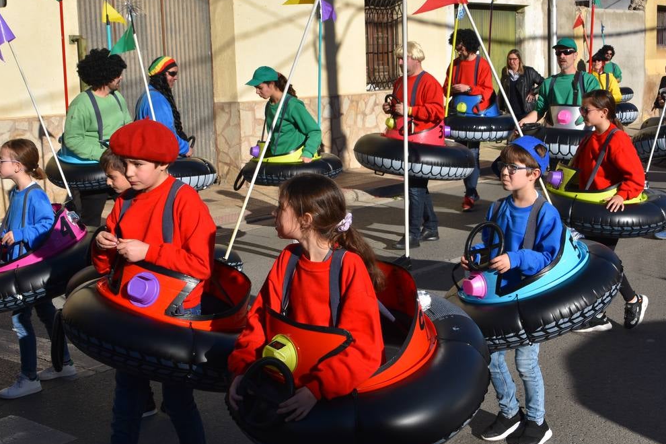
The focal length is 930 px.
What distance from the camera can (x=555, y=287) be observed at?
15.2 feet

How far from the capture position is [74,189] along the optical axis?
8.15 m

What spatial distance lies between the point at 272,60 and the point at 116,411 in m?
10.7

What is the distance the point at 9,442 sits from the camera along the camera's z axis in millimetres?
4816

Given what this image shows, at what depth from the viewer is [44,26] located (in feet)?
37.0

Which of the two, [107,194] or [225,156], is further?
[225,156]

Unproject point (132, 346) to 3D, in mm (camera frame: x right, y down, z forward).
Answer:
(-806, 498, 3742)

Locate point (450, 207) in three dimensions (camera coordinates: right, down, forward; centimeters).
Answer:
(149, -18, 1171)

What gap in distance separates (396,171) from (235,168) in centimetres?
544

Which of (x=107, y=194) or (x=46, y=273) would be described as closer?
(x=46, y=273)

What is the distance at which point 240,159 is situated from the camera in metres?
13.7

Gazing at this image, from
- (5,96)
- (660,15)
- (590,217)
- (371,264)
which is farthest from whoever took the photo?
(660,15)

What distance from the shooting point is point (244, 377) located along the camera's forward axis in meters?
3.16

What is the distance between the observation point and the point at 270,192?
1321 centimetres

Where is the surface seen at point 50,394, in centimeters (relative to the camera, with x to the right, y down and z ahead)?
(-166, 101, 550)

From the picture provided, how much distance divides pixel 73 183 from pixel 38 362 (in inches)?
91.9

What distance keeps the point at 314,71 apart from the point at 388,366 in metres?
11.7

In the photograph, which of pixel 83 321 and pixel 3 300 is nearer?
pixel 83 321

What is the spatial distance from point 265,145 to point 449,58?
11.0 meters

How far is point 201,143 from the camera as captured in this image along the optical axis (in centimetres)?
1370

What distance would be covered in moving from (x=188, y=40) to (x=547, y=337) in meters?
9.97

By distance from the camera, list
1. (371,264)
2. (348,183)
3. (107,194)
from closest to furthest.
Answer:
1. (371,264)
2. (107,194)
3. (348,183)

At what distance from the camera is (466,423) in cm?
337
